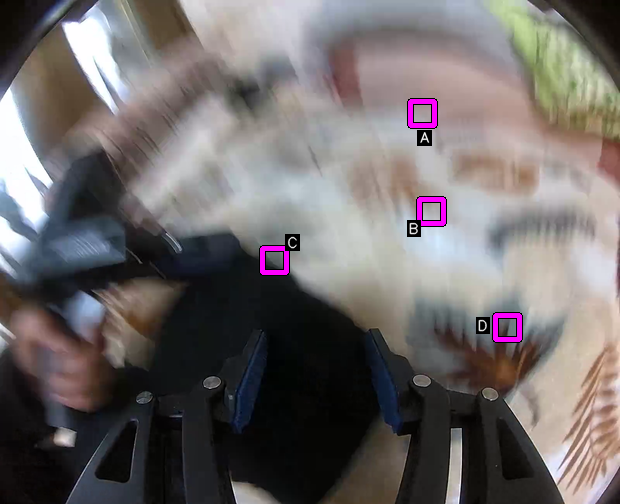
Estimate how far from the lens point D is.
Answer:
13.6 cm.
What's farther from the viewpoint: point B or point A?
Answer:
Point A.
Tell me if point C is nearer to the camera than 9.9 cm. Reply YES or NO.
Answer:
NO.
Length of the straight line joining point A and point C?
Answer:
42.9 cm.
